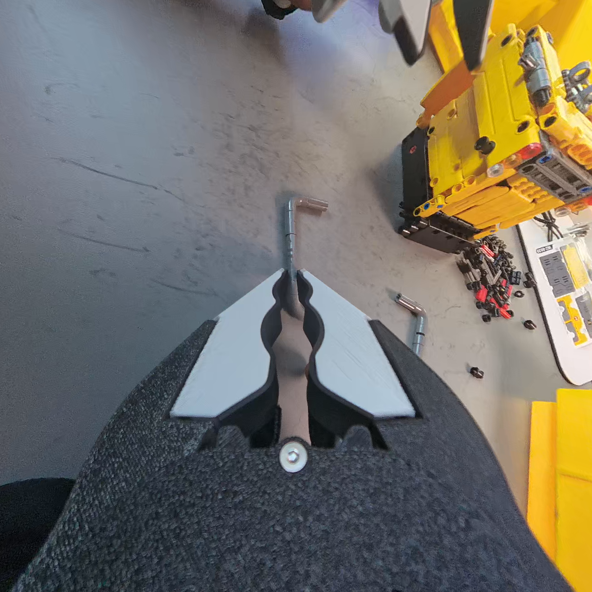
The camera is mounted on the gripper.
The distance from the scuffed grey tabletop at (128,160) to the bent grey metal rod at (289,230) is 0.096 m.
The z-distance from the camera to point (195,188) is 0.147 m.
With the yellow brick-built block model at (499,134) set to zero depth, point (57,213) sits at -0.025 m.
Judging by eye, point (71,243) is 0.116 m from the camera.
